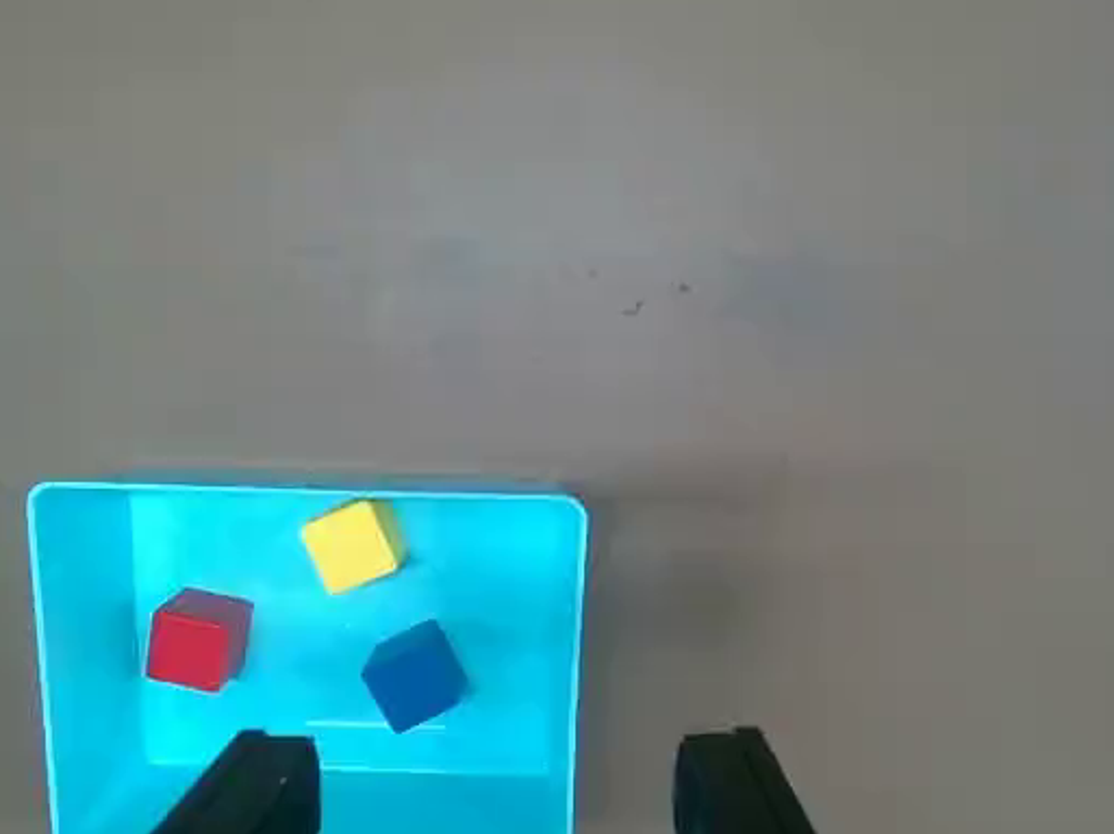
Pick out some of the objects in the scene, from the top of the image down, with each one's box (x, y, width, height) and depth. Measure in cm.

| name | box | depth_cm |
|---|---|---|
| yellow cube | [300, 500, 104, 93] | 52.9 |
| red cube | [145, 589, 109, 104] | 54.3 |
| blue cube | [363, 619, 104, 113] | 54.6 |

